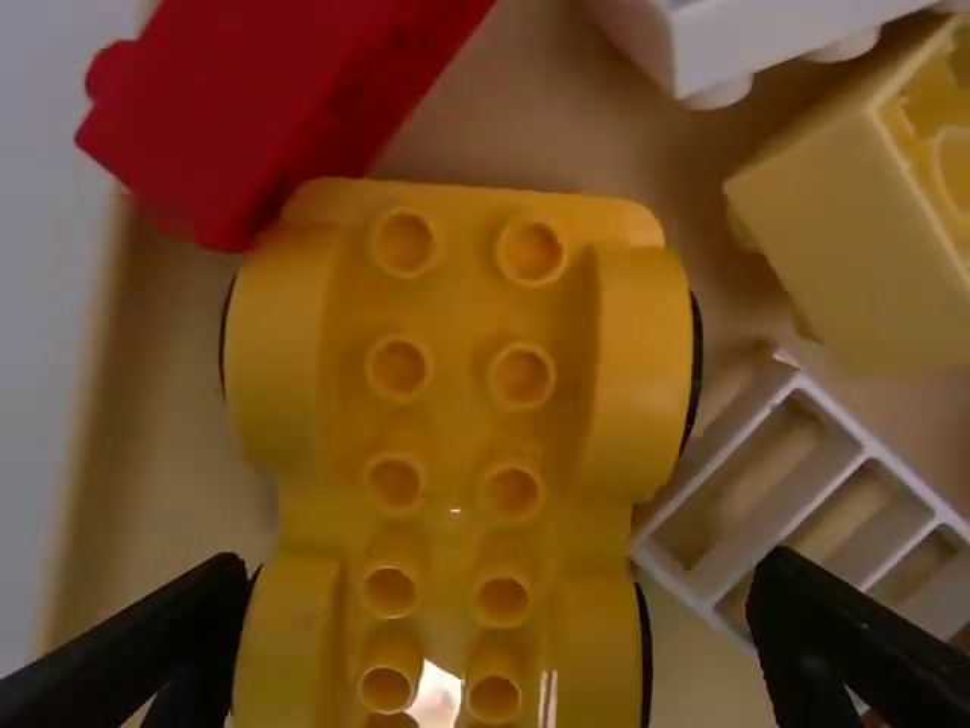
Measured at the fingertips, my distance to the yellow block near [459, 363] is four centimetres.
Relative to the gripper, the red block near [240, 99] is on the left.
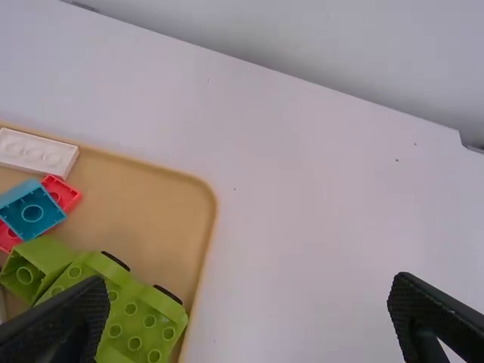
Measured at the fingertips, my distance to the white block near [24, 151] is twenty-six centimetres.
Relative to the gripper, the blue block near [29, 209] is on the left.
